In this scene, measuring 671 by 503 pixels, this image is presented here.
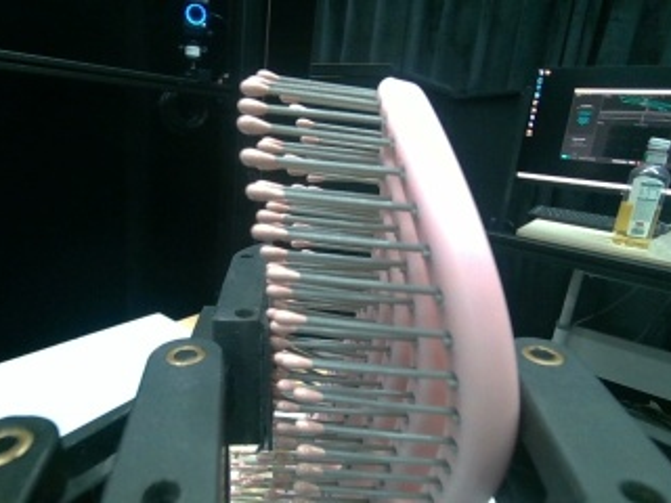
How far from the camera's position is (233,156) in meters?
1.44

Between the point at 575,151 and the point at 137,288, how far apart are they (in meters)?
1.40

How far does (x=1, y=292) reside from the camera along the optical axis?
3.435 feet

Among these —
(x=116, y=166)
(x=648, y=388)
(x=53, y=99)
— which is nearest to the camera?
(x=53, y=99)

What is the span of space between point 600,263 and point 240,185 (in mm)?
994

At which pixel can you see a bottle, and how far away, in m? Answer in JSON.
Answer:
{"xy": [644, 206], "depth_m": 1.102}

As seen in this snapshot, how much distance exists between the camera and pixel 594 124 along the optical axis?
1.40 m

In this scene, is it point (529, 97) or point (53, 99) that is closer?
point (53, 99)

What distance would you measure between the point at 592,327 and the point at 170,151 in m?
1.51

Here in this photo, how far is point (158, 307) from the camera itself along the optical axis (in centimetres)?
143.9

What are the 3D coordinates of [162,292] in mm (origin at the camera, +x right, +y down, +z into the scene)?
(-562, 133, 1434)

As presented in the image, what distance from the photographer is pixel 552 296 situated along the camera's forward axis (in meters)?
1.58

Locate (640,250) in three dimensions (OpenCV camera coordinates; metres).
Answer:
(0.690, -0.002, 1.094)

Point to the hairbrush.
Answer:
(397, 292)

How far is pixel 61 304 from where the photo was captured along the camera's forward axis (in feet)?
3.88

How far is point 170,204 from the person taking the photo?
1388mm

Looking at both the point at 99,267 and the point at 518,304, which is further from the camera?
the point at 518,304

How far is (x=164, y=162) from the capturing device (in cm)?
133.9

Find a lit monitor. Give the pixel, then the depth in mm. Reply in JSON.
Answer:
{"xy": [640, 126], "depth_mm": 1348}

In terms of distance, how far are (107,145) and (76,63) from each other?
0.737 feet
